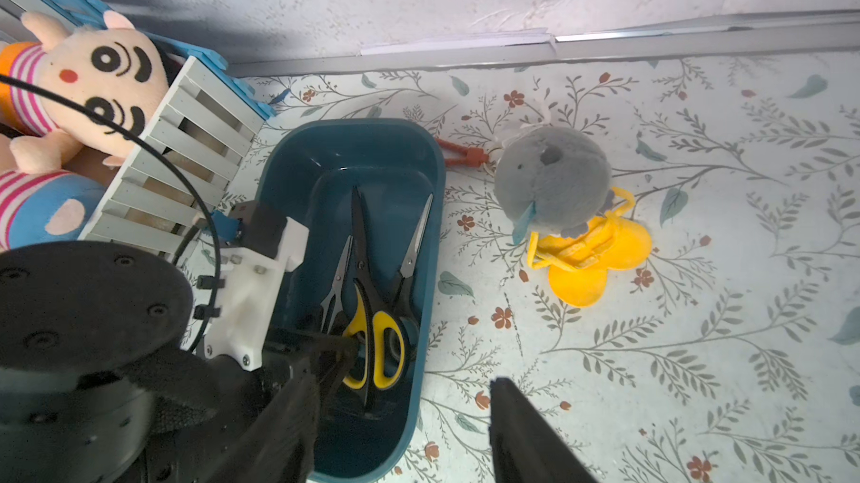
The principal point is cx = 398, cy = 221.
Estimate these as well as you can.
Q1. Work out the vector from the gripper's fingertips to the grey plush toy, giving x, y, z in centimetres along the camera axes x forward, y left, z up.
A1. (11.3, -10.0, 7.5)

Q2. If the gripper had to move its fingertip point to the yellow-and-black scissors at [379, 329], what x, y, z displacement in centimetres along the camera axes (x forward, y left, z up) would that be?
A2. (17.3, 1.7, -3.9)

